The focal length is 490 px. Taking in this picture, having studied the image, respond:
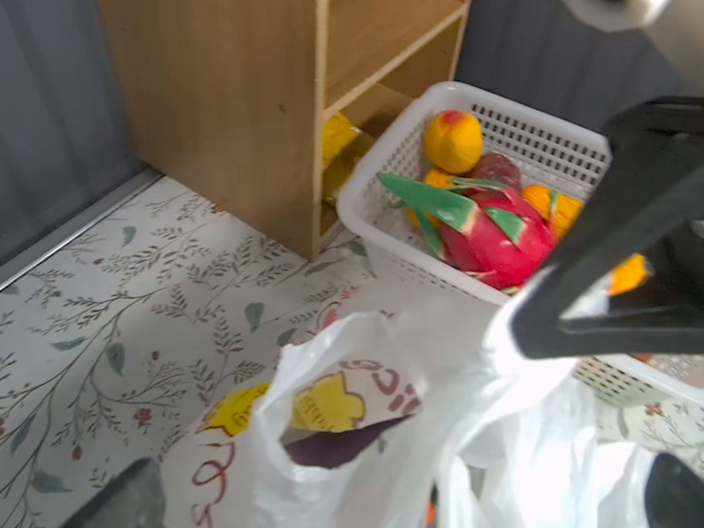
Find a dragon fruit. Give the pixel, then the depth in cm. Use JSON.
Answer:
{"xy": [495, 236], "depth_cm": 44.3}

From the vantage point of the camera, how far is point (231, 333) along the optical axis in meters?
0.48

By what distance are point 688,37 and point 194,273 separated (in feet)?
1.54

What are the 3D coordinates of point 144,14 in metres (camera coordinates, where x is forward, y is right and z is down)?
(0.443, -0.187, -0.213)

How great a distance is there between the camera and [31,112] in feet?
1.58

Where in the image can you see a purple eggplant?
[337,444]

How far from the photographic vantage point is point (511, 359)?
0.16m

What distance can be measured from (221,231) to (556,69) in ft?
1.54

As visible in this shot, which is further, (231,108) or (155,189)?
(155,189)

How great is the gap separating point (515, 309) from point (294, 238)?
0.38 metres

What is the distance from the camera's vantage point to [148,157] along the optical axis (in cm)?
59.6

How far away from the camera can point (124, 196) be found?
1.899 feet

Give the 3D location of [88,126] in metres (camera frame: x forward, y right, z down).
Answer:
(0.538, -0.277, -0.139)

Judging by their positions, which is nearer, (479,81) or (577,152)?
(577,152)

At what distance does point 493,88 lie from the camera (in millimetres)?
681

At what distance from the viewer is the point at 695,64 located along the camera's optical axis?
0.14 m

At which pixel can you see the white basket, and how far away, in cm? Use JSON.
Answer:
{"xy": [532, 138], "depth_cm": 54.5}

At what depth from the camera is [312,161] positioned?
432mm

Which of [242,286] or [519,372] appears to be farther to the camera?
[242,286]

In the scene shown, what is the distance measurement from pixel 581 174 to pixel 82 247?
0.55m
